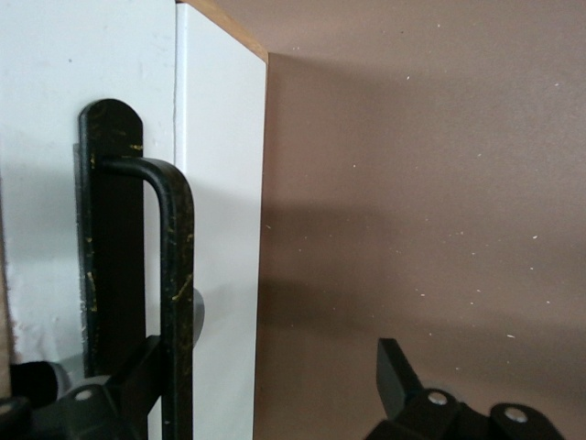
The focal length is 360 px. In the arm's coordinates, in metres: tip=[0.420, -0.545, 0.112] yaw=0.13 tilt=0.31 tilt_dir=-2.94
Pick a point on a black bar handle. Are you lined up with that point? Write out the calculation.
Black bar handle: at (176, 274)
Going straight down, the gripper lands at: (329, 286)
Error right in the picture ≈ -0.020 m
Error up in the picture ≈ 0.049 m
Picture right, in the arm's axes = (cos(yaw), sin(yaw)) = (cos(0.13), sin(0.13)) = (0.992, 0.130)
Picture up, in the arm's axes = (-sin(yaw), cos(yaw)) = (-0.130, 0.992)
Move = error right × picture right + error up × picture up = -0.020 × (0.992, 0.130) + 0.049 × (-0.130, 0.992) = (-0.026, 0.046) m
Target = tip + move = (0.420, -0.545) + (-0.026, 0.046) = (0.394, -0.499) m
Length of the move = √((-0.026)² + 0.046²) = 0.053 m
Lined up (within 0.02 m)? 0.053 ≥ 0.02, so no
